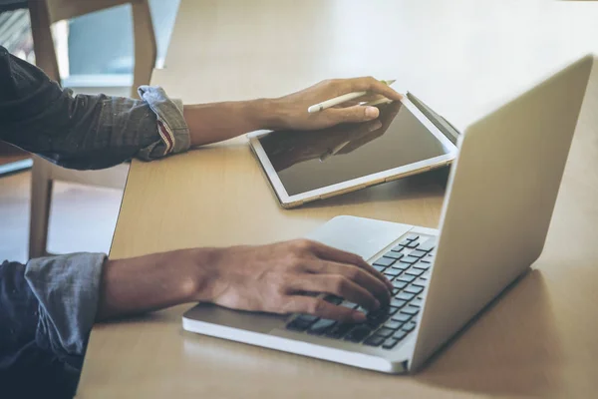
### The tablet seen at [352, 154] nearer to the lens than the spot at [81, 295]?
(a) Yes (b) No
b

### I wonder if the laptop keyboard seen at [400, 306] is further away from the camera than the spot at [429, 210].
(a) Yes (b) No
b

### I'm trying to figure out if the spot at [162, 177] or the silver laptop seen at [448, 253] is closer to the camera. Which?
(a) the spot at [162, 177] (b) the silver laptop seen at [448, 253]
b

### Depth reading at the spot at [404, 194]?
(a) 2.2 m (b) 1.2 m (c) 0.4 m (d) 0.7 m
b

